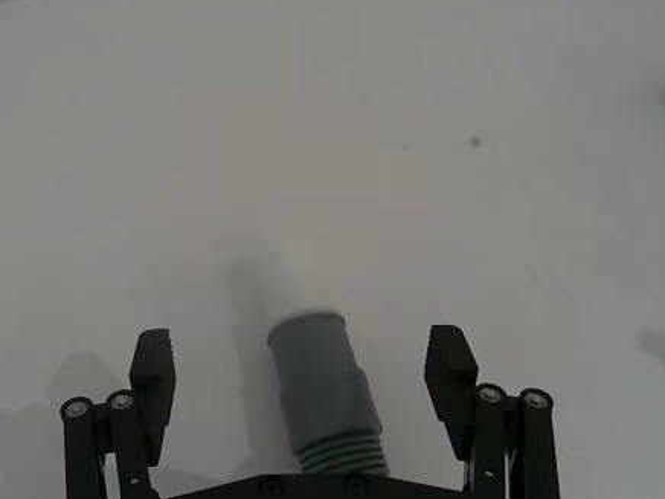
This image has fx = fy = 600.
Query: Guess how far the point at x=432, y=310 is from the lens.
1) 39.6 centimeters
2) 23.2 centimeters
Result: 2
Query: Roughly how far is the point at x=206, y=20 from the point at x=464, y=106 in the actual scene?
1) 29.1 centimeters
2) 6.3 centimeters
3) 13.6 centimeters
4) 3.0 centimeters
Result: 3
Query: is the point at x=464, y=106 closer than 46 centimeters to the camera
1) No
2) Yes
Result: 2
